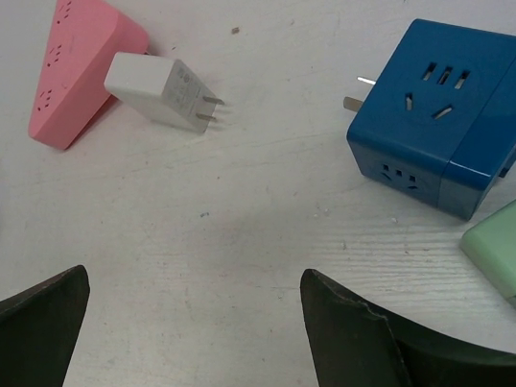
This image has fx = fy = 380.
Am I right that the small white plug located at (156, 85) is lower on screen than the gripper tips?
No.
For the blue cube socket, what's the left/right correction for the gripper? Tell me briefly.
Should be 9.4 centimeters right.
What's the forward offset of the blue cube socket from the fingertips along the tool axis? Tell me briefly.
Approximately 4.3 centimeters.
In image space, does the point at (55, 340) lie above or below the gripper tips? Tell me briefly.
The point at (55, 340) appears below the gripper tips in the camera image.
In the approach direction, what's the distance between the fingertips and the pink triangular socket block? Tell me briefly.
22.6 centimeters in the pointing direction.
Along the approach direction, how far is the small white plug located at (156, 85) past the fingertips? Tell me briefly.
13.6 centimeters.
